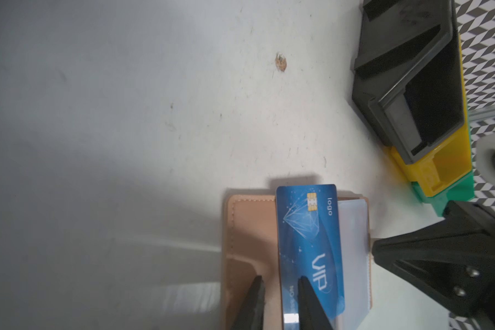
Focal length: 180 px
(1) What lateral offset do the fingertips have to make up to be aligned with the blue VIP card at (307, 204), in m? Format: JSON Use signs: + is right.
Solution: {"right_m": 0.020}
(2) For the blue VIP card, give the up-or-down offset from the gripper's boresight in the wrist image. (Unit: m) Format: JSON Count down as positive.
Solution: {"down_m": -0.028}
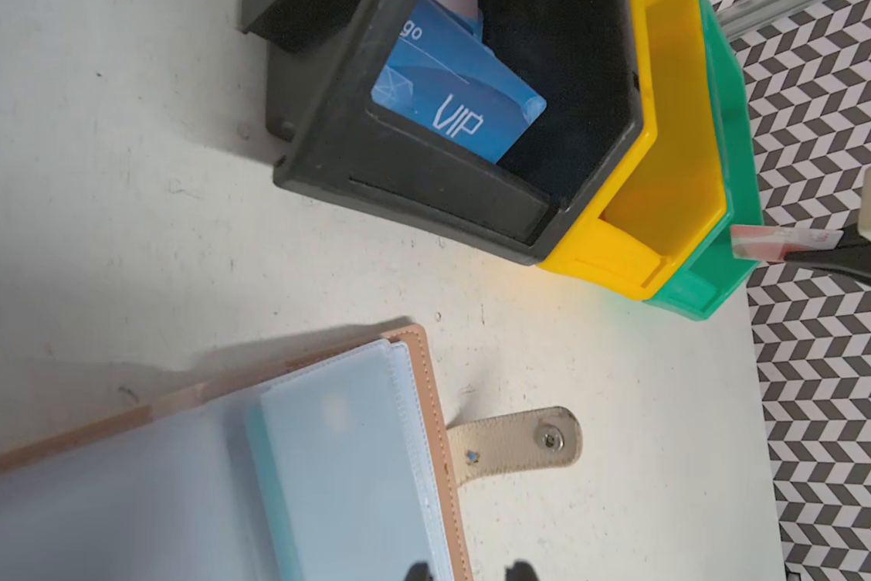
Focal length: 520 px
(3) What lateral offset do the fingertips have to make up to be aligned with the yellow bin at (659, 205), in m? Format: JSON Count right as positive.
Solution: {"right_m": 0.128}
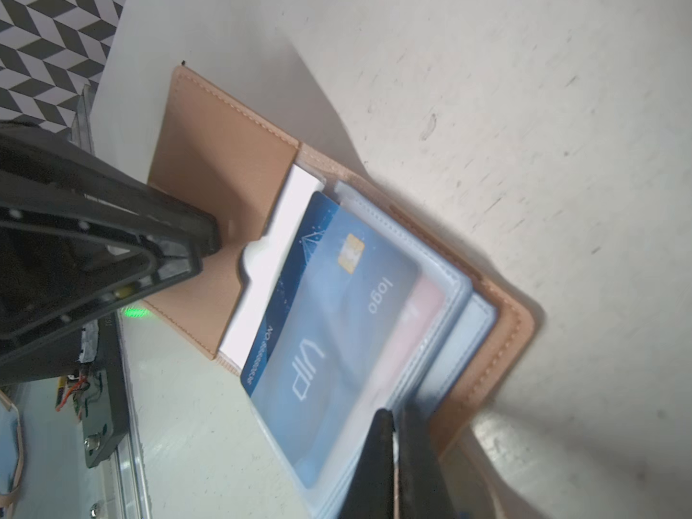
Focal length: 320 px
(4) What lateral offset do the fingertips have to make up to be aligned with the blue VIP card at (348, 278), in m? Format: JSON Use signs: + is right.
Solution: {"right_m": -0.006}
